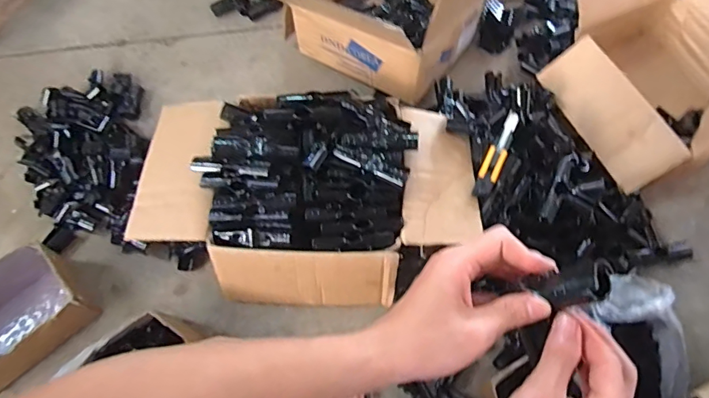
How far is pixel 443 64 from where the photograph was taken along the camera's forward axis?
927 millimetres

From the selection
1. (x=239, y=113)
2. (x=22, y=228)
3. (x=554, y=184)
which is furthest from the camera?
(x=22, y=228)

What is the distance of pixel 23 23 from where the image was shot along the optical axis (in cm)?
115.4

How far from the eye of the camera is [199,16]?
1.121 metres

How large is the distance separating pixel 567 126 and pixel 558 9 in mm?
378

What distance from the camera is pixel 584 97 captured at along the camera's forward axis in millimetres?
874

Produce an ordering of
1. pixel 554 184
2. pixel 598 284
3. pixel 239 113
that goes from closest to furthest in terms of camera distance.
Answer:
pixel 598 284, pixel 554 184, pixel 239 113

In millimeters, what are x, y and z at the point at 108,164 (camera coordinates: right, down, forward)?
(-468, -70, 917)

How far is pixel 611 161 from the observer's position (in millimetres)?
854

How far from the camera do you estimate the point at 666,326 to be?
73.1 centimetres

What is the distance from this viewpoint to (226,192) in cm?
74.8

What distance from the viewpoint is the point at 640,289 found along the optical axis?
2.332ft

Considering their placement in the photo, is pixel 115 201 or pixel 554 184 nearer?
pixel 554 184

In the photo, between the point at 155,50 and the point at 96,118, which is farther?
the point at 155,50

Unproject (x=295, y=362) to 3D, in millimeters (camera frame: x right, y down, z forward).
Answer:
(-38, 112, 324)

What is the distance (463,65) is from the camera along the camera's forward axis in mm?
1009

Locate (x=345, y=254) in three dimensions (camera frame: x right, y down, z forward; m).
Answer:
(-0.010, 0.088, 0.743)

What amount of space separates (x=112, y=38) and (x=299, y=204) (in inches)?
27.85

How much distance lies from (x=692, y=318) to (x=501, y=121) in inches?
20.28

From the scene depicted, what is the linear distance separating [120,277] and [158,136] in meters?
0.277

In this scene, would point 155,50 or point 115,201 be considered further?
point 155,50

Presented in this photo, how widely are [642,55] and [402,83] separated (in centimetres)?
64.1

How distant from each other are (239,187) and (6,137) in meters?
0.727
